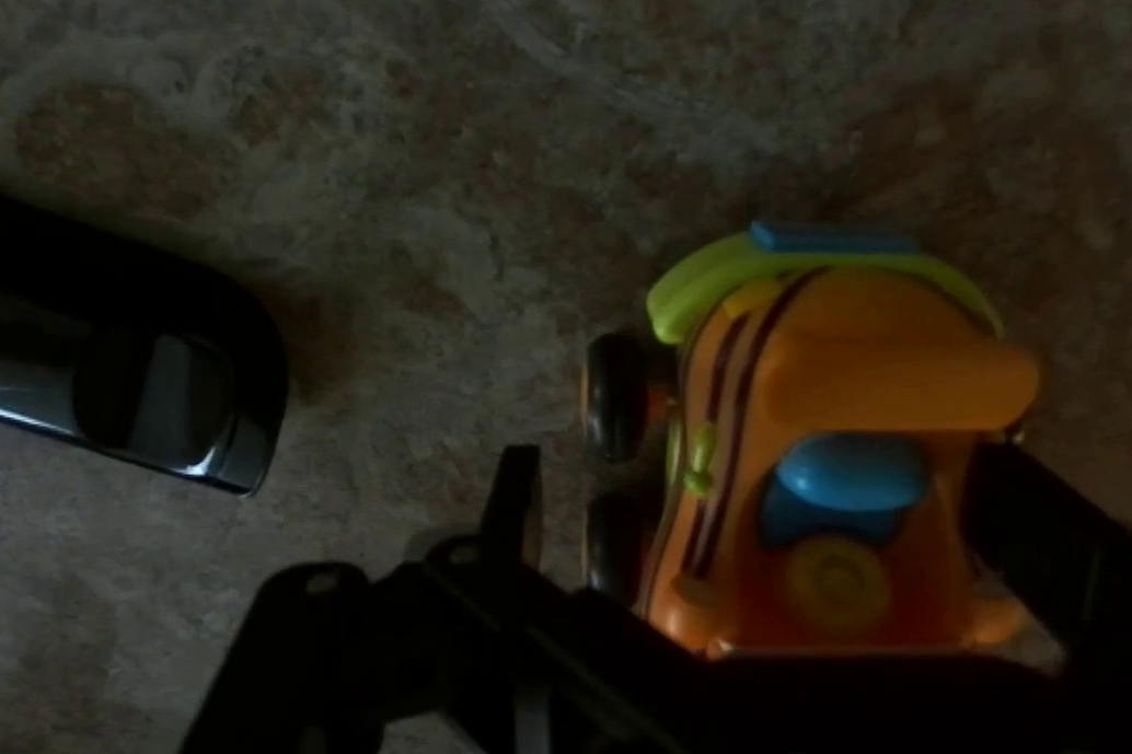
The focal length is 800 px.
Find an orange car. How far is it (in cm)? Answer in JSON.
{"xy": [845, 380], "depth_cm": 13.0}
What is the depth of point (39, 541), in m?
0.203
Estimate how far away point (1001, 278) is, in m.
0.190
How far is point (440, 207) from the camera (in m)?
0.175
